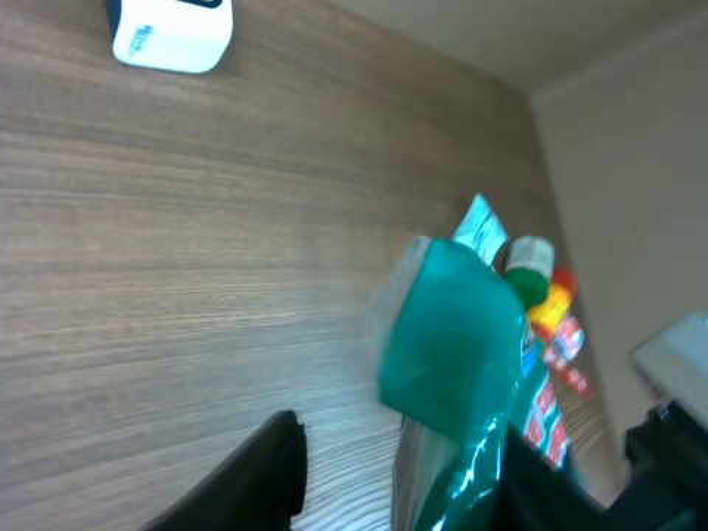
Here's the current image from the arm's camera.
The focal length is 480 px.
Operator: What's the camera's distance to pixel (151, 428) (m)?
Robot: about 0.36 m
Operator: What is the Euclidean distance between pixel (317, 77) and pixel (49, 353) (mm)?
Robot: about 389 mm
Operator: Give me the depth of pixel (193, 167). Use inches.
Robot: about 17 in
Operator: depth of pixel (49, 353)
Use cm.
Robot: about 33 cm
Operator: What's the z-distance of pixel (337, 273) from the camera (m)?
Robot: about 0.50 m
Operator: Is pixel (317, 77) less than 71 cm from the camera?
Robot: yes
